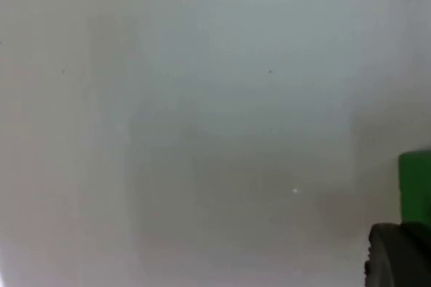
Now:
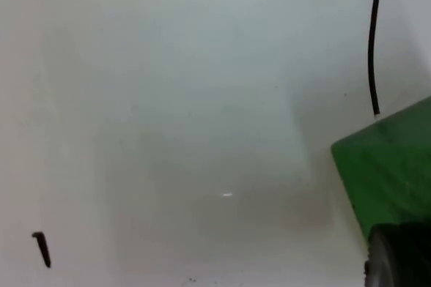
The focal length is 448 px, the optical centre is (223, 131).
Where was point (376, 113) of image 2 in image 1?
out of view
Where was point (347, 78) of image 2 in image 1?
out of view
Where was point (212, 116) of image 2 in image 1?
out of view
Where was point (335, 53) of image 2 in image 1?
out of view
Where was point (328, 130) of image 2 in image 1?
out of view
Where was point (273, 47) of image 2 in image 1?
out of view
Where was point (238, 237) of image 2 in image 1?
out of view
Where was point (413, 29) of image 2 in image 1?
out of view
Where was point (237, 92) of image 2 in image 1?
out of view
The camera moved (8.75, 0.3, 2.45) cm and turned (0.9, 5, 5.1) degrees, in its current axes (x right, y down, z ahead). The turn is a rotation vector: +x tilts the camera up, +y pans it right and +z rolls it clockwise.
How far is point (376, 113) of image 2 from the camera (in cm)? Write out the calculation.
Same point in image 1: out of view, so can't triangulate
Estimated depth: about 16.0 cm
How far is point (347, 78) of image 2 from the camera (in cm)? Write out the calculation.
Same point in image 1: out of view, so can't triangulate
Estimated depth: about 15.9 cm
